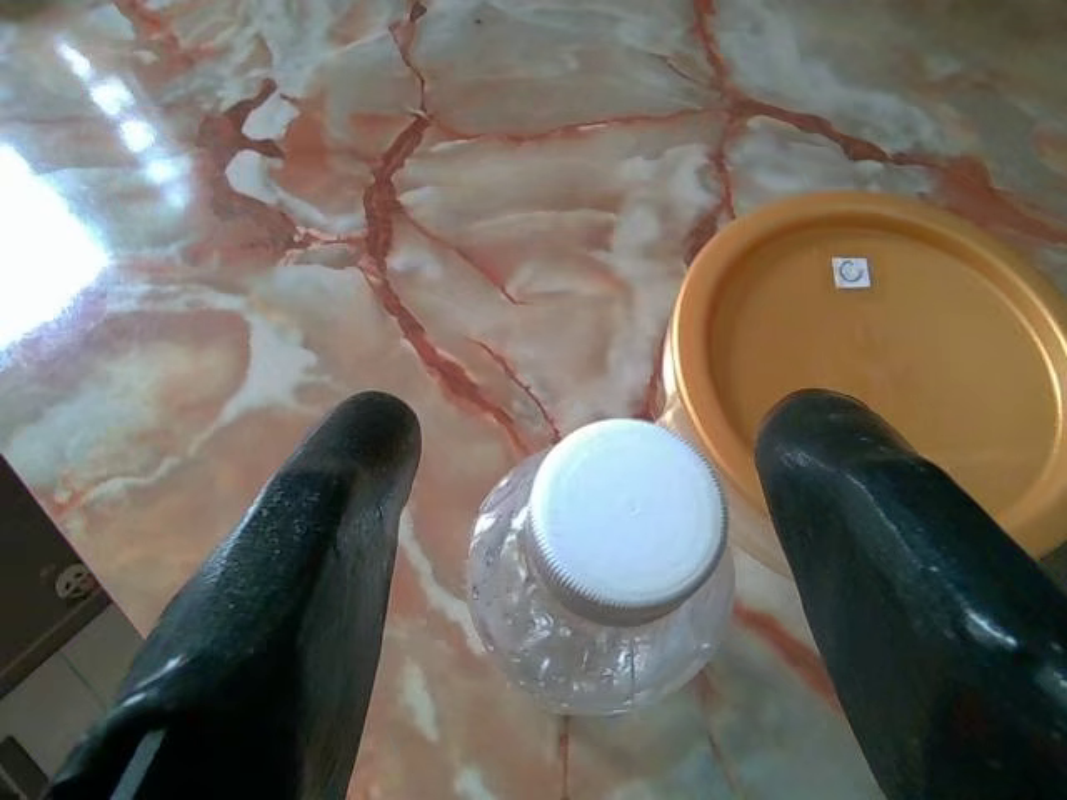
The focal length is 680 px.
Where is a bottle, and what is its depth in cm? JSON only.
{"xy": [602, 567], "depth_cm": 9.6}
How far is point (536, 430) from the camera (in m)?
0.252
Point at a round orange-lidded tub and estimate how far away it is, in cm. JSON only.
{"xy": [876, 299], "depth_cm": 21.8}
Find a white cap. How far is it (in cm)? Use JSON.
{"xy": [627, 509], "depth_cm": 9.9}
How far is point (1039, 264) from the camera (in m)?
0.289
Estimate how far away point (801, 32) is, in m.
0.358
